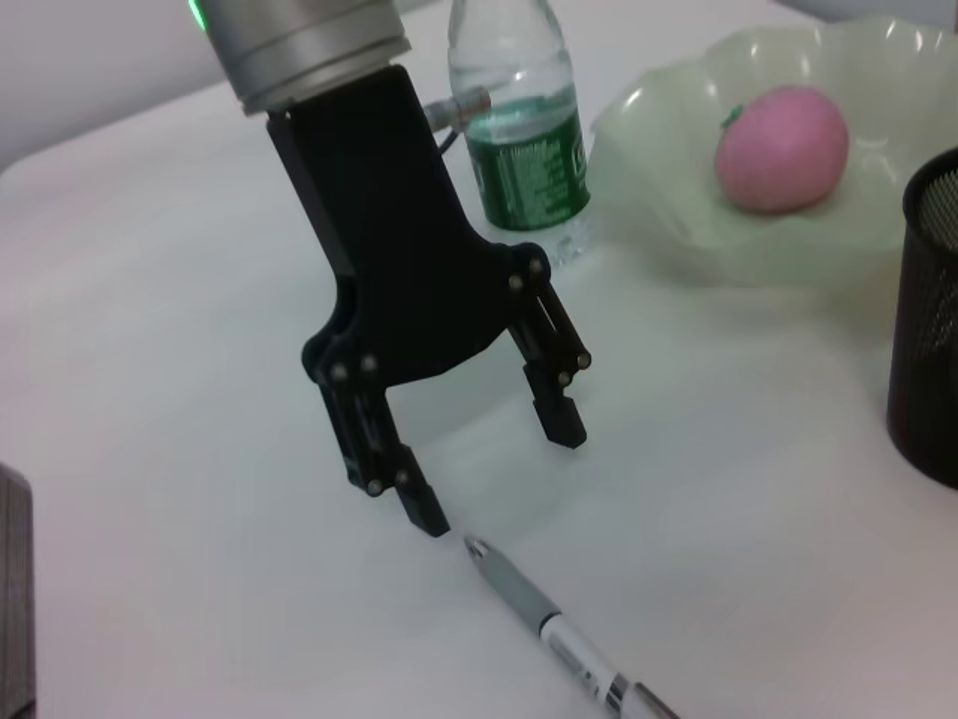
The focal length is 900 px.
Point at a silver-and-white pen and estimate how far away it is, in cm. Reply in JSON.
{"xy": [559, 634], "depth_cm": 31.1}
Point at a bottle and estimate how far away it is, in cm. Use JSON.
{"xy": [517, 120], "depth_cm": 43.4}
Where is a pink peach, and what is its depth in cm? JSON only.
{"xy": [780, 146], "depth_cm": 44.8}
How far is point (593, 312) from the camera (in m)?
0.457
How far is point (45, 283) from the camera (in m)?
0.603
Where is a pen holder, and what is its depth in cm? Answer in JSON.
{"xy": [927, 345], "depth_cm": 30.7}
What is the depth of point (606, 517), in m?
0.359
